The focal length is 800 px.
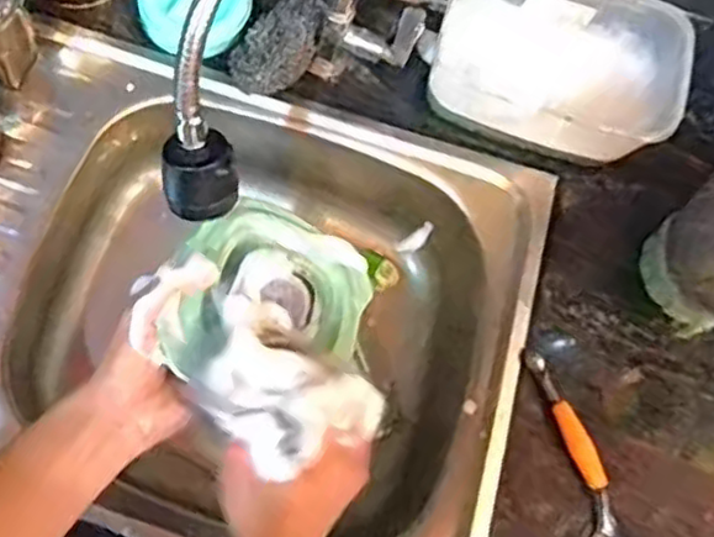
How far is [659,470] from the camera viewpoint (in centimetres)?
71.3

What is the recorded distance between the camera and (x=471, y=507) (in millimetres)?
654

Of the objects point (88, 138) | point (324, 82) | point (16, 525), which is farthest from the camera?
point (324, 82)

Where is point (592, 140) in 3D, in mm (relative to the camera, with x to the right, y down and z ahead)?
(194, -112, 737)

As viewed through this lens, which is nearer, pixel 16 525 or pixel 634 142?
pixel 16 525

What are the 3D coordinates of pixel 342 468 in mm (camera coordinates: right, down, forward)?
(-12, 111, 471)

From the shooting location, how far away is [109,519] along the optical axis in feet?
1.94

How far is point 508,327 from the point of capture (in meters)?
0.70

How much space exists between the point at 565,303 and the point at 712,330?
120 mm

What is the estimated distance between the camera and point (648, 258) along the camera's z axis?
2.418 feet

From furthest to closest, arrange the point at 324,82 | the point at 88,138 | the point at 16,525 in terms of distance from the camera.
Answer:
1. the point at 324,82
2. the point at 88,138
3. the point at 16,525

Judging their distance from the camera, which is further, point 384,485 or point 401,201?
point 401,201

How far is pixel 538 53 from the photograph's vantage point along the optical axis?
2.512 ft

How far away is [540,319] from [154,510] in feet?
1.16

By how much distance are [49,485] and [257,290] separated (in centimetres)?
17.2

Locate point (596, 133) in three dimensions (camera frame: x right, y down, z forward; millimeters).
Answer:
(197, -117, 734)

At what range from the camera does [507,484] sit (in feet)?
2.19

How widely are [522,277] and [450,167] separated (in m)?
0.11

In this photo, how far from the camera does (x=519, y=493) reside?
66.7cm

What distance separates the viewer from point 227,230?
0.53 meters

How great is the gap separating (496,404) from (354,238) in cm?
24.0

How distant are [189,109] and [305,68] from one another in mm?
267
